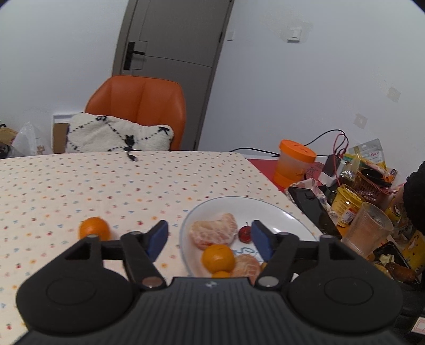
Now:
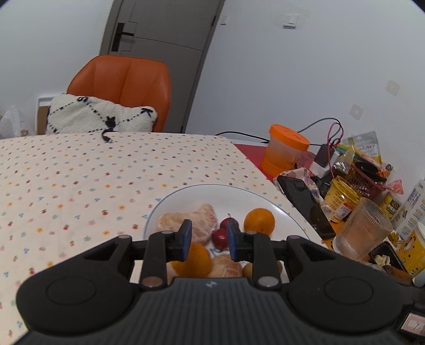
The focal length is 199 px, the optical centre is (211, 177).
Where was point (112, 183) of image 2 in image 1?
[143, 197]
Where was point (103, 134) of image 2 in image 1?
[129, 153]
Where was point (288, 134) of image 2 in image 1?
[296, 148]
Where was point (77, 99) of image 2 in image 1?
[96, 119]
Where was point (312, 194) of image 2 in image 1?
[320, 201]
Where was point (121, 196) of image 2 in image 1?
[153, 209]
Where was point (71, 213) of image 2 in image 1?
[109, 224]
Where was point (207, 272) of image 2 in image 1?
[231, 268]
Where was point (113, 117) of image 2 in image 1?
[132, 136]
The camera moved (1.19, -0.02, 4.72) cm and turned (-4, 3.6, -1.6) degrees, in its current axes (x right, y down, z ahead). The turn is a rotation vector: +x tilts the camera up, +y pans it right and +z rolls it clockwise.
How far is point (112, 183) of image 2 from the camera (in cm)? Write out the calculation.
Same point in image 1: (143, 197)
Lens distortion: too large to triangulate
Depth ≈ 27.5 cm
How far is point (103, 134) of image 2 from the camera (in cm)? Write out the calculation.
Same point in image 1: (129, 153)
Lens distortion: too large to triangulate
Depth ≈ 38.4 cm
